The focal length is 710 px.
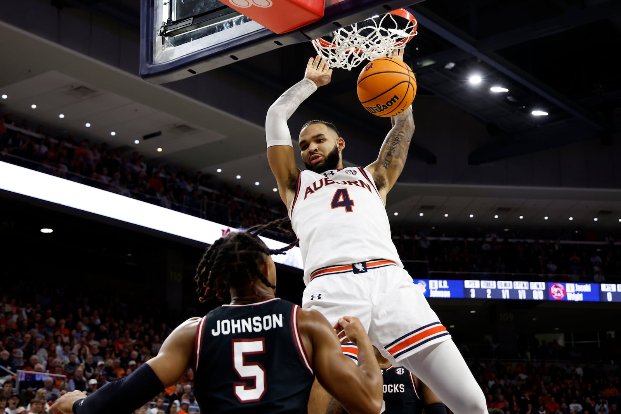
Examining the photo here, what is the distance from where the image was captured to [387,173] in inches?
171

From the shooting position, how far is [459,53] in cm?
1770

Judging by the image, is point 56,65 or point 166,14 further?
point 56,65

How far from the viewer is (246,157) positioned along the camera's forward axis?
866 inches

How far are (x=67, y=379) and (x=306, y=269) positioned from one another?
887cm

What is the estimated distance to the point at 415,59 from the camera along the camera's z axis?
1838 centimetres

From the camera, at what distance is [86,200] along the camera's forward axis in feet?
53.6

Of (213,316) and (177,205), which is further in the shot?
(177,205)

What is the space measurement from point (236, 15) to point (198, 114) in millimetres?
15205

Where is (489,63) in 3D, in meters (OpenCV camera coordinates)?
(4.51, -3.62, 17.92)

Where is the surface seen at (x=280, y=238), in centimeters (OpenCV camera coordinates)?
(-85, 91, 2045)

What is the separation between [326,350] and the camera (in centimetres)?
254

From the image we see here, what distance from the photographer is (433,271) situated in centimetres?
2389

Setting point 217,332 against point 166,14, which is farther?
point 166,14

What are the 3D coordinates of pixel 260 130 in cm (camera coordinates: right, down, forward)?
(-140, -213, 1977)

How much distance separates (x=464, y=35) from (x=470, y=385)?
14480 mm

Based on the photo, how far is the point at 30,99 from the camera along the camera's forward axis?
1791 centimetres

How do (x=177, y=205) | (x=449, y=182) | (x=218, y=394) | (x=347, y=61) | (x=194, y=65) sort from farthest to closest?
(x=449, y=182)
(x=177, y=205)
(x=347, y=61)
(x=194, y=65)
(x=218, y=394)

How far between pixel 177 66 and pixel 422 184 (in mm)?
20078

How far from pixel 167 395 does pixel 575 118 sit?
618 inches

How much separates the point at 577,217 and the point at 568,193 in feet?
10.3

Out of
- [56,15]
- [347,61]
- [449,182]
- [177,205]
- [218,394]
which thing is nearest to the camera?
[218,394]

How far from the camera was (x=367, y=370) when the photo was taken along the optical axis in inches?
102
